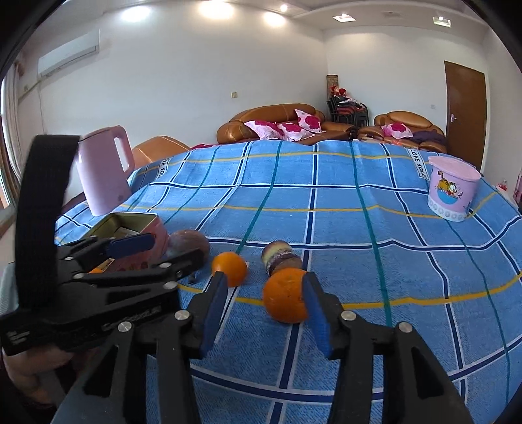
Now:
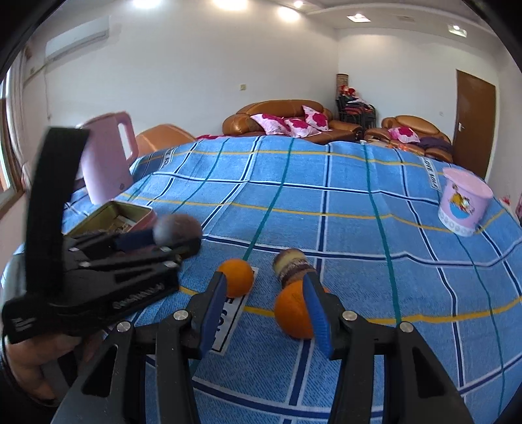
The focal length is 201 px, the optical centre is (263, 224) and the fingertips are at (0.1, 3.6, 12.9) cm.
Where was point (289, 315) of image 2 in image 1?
[277, 302]
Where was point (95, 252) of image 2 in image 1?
[90, 259]
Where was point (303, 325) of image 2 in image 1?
[292, 311]
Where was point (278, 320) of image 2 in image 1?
[267, 308]
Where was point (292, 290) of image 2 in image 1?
[278, 277]
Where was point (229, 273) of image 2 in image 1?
[224, 268]
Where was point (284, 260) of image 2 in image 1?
[270, 252]
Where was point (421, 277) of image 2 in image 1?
[409, 261]
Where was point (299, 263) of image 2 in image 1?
[284, 253]
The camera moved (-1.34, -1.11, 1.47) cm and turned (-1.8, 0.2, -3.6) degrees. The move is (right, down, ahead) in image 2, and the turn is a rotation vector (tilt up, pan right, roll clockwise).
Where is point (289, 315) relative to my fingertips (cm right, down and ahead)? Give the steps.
In image 1: (277, 302)
Lens distortion: too large to triangulate
Depth ≈ 13.1 cm
Right of the camera ≈ 1.8 cm
Down from the camera ≈ 6.4 cm
Offset = (right, down, depth) − fingertips = (1.8, 6.4, 13.1) − (0.1, 3.6, 12.9) = (1.7, 2.8, 0.2) cm
Would the fingertips close on that exact spot? no
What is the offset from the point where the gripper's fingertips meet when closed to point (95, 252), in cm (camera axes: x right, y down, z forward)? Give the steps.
In image 1: (90, 259)
Lens distortion: too large to triangulate
Depth ≈ 12.6 cm
Right of the camera ≈ -14.4 cm
Down from the camera ≈ 2.4 cm
Offset = (right, down, depth) − fingertips = (-14.4, 2.4, 12.6) − (0.1, 3.6, 12.9) = (-14.5, -1.2, -0.3) cm
Would the fingertips close on that exact spot? no
